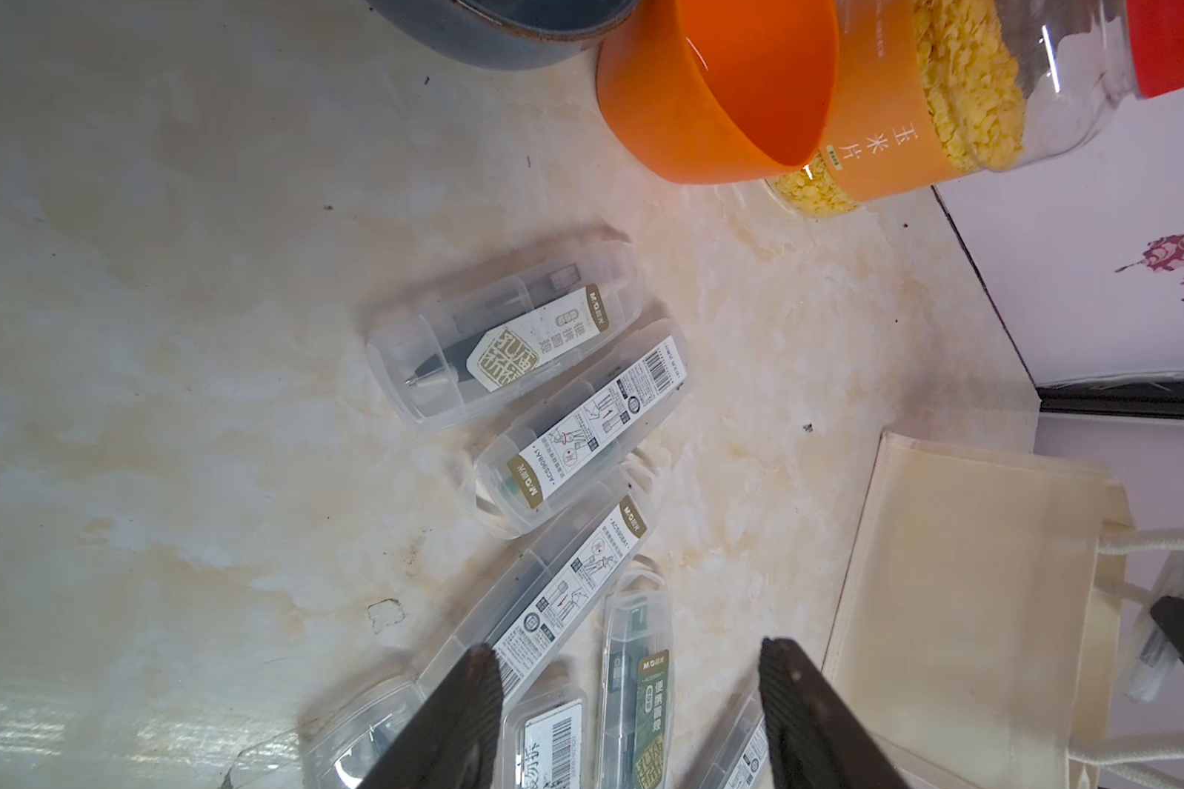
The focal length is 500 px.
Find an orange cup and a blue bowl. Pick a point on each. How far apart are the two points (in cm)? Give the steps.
Orange cup: at (745, 56), depth ≈ 28.1 cm
Blue bowl: at (468, 26), depth ≈ 15.6 cm
Offset across the image ≈ 13.7 cm
Depth offset = 28.1 - 15.6 = 12.5 cm
Distance = √(offset across the image² + depth offset²) = √(13.7² + 12.5²) = 18.5 cm
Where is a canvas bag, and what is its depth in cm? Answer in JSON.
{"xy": [972, 652], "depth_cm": 34.3}
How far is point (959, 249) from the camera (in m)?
0.56
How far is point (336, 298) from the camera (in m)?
0.19
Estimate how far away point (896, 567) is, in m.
0.40
